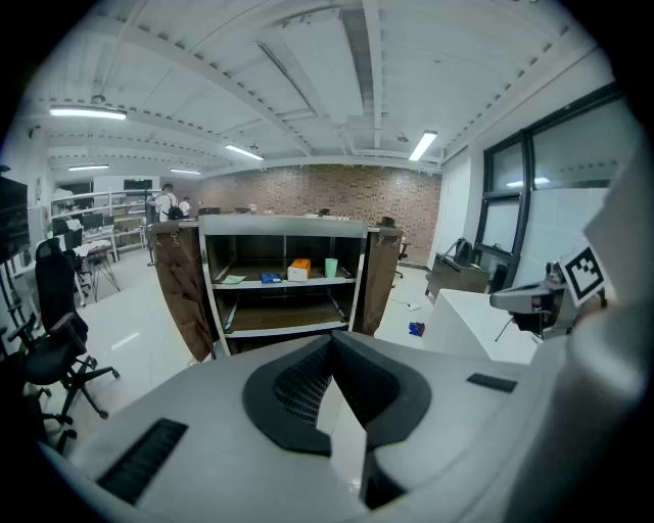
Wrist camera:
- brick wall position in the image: (328, 188)
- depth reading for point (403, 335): 1.43m
